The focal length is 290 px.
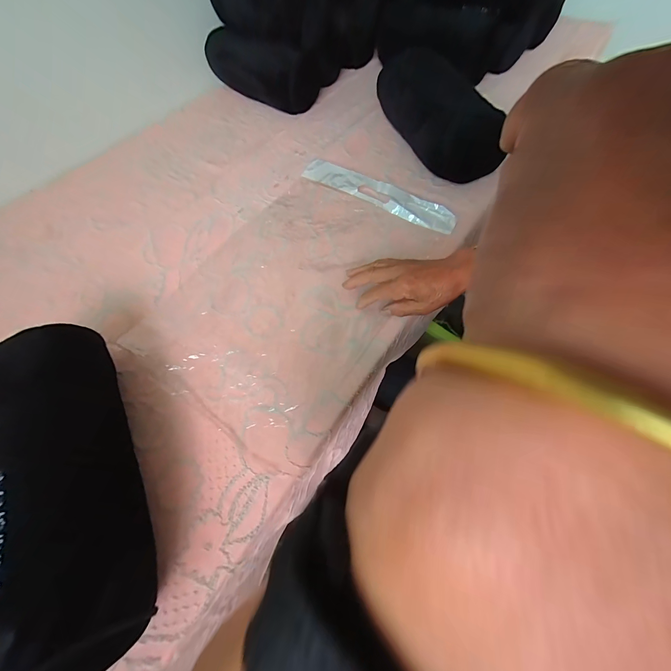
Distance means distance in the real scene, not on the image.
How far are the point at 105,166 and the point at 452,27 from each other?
86.9 centimetres

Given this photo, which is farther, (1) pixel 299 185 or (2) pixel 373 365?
(1) pixel 299 185

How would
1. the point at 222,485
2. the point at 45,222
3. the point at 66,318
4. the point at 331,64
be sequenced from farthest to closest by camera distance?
the point at 331,64
the point at 45,222
the point at 66,318
the point at 222,485

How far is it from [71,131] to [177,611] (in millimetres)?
982

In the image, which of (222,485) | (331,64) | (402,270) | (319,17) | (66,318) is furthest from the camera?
(331,64)

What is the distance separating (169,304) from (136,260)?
128 mm

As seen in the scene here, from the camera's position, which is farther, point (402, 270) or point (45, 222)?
point (45, 222)

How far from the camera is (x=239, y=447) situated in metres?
0.337

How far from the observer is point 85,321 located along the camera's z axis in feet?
1.410

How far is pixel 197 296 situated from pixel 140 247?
17.4cm

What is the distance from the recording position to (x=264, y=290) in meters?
0.445

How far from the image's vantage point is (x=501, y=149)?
499 mm

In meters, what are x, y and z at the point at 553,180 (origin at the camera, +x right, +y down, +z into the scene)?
(0.439, -0.312, 0.580)

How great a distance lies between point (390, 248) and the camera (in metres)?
0.470

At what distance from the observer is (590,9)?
880 millimetres

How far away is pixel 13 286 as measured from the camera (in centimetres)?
47.4

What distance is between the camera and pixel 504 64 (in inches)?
33.74

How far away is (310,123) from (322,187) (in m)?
0.245

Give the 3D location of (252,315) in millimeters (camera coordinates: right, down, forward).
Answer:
(-122, -30, 423)

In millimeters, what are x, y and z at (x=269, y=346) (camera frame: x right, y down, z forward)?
(-90, 14, 396)

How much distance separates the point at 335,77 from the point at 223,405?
0.832 meters

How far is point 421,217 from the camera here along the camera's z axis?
49.0 cm

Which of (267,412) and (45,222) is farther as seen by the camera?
(45,222)
